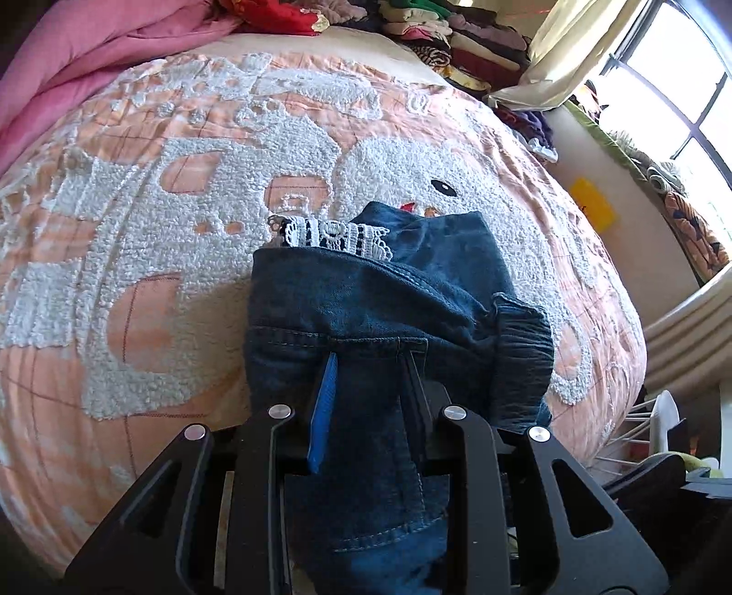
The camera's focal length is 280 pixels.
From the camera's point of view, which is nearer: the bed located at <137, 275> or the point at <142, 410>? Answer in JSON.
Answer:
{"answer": "point at <142, 410>"}
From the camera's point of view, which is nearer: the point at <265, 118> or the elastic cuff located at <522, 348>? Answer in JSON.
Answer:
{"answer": "elastic cuff located at <522, 348>"}
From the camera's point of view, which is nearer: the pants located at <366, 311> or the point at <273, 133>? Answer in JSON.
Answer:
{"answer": "pants located at <366, 311>"}
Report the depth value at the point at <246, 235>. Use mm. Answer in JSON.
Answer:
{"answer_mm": 166}
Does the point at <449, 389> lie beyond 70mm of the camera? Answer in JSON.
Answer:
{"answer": true}
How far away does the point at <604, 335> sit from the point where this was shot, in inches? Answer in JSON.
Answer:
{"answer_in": 10.1}
